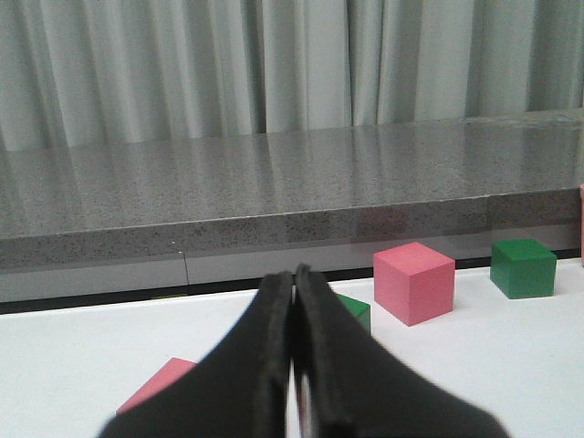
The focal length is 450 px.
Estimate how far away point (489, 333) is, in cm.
44.4
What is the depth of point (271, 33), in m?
1.070
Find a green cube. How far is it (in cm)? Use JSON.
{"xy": [522, 264], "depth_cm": 48.3}
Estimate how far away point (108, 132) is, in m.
1.151
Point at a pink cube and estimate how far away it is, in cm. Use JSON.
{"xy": [414, 276], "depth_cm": 44.7}
